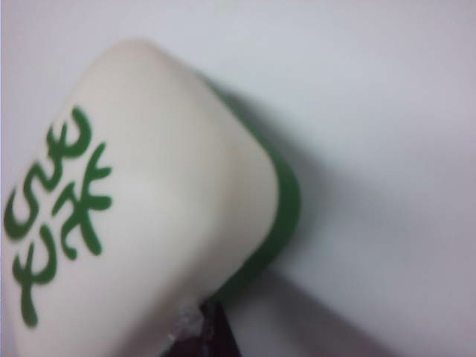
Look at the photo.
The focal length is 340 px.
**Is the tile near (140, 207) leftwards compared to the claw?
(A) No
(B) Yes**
B

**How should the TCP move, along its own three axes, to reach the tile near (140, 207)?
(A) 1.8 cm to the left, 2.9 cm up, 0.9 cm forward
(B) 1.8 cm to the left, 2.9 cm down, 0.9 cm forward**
A

